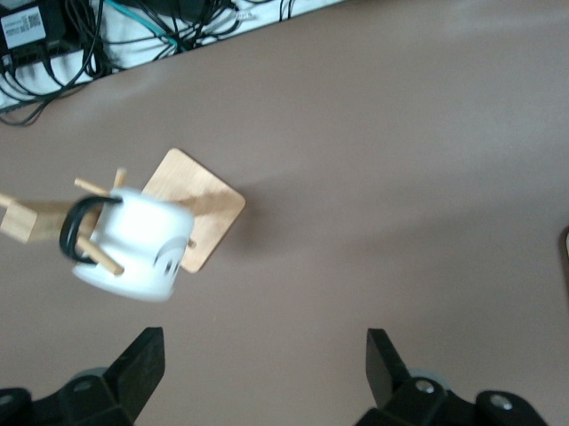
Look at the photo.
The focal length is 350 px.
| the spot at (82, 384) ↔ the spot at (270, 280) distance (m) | 0.492 |
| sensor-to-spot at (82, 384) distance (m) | 0.104 |
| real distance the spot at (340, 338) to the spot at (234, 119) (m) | 0.415 |
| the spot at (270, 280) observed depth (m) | 0.592 |
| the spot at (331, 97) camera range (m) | 0.569 |
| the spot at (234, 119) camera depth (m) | 0.585 |
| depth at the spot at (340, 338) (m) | 0.585 |
